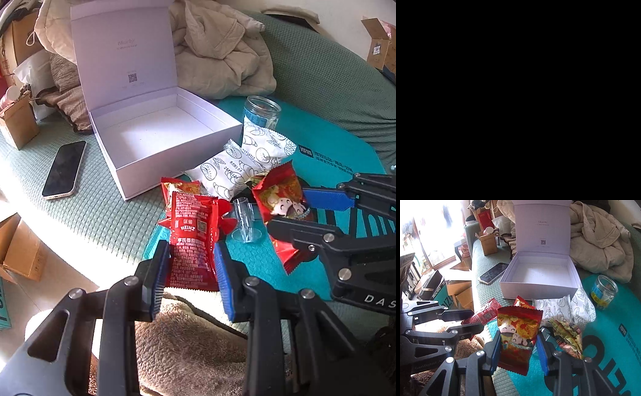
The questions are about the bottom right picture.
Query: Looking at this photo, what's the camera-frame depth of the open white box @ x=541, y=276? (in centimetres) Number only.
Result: 36.9
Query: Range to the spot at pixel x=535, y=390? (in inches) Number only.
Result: 5.5
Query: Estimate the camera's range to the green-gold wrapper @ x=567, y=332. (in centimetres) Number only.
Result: 16.6
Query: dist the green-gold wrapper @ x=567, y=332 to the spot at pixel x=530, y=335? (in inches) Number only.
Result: 3.9
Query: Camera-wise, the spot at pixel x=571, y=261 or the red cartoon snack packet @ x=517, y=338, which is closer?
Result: red cartoon snack packet @ x=517, y=338
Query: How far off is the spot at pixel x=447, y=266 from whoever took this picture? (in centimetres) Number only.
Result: 160.0
